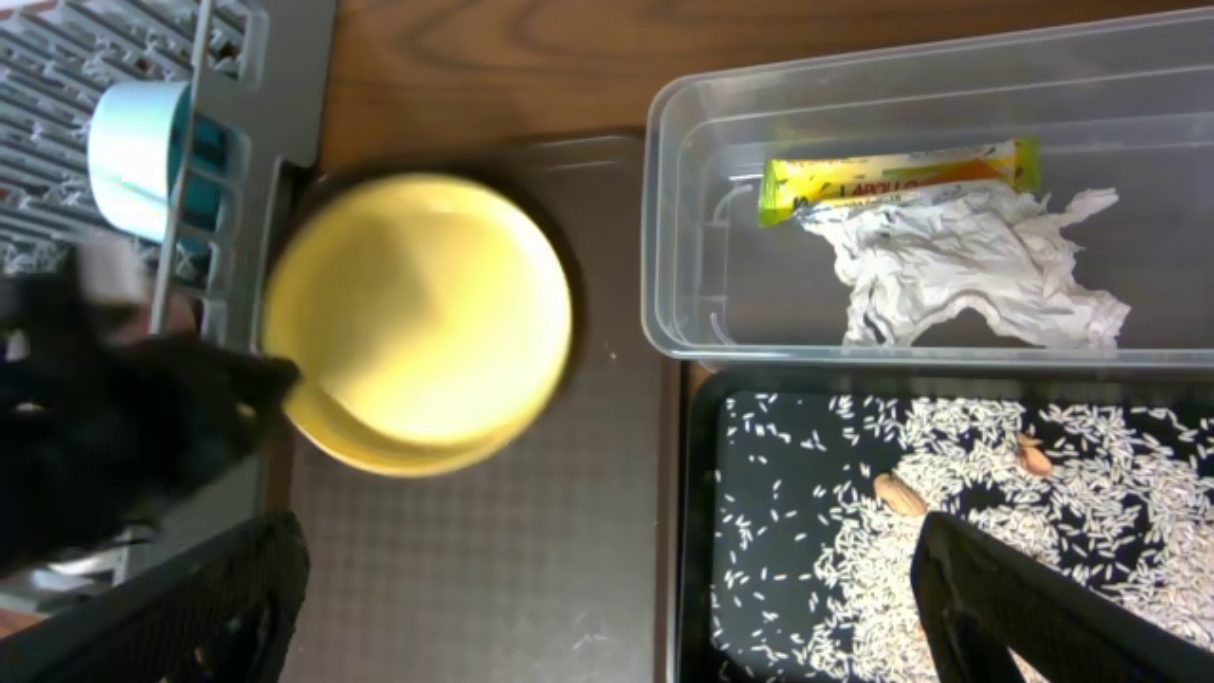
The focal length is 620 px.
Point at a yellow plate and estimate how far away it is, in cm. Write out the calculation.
Position in the image: (420, 315)
Opposite edges: (417, 175), (417, 475)
Size in the image = 475 − 175 = 300 px
True size ≈ 20.2 cm
Depth = focal length × true size / size in the image = 620 × 20.2 / 300 = 41.7 cm
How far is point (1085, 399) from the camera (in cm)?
30.0
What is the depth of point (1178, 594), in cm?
27.9
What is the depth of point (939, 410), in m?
0.320
